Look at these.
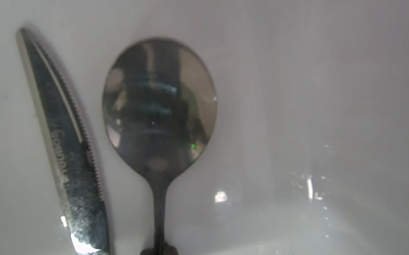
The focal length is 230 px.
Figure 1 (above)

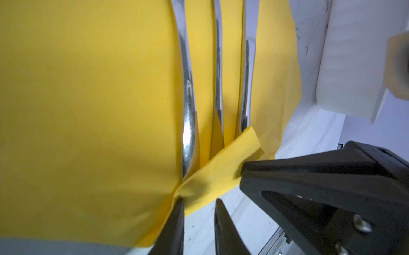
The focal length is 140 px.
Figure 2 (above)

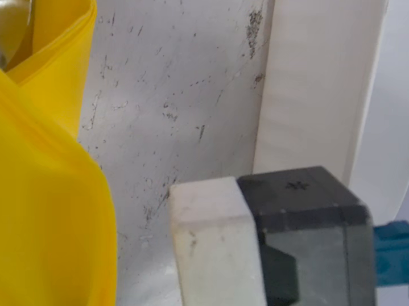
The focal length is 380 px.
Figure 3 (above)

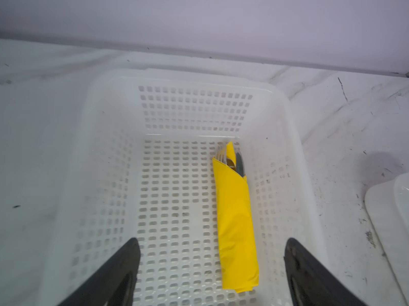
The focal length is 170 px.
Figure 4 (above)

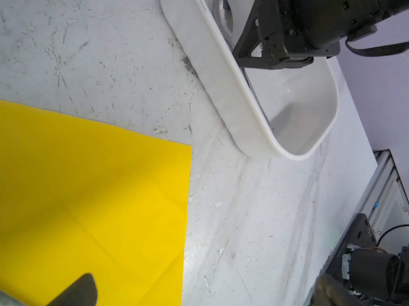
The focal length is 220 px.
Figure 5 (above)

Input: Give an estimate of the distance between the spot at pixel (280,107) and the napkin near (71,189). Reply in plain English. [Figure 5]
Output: roughly 0.282 metres
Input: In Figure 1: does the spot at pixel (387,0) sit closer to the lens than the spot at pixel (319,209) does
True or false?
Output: True.
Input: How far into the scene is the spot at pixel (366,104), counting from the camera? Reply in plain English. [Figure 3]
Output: Close to 0.231 metres.
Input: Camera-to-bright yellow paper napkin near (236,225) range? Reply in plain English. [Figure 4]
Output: 0.262 metres from the camera.
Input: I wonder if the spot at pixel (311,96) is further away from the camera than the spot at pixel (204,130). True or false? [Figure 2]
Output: True.
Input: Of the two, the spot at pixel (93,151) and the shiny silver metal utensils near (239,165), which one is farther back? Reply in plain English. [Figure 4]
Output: The shiny silver metal utensils near (239,165) are further.
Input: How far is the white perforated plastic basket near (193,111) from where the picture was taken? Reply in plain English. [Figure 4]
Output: 0.273 metres, roughly.
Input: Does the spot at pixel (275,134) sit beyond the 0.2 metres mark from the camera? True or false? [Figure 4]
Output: True.
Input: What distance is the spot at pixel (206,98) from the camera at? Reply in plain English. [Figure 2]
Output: Estimated at 0.089 metres.
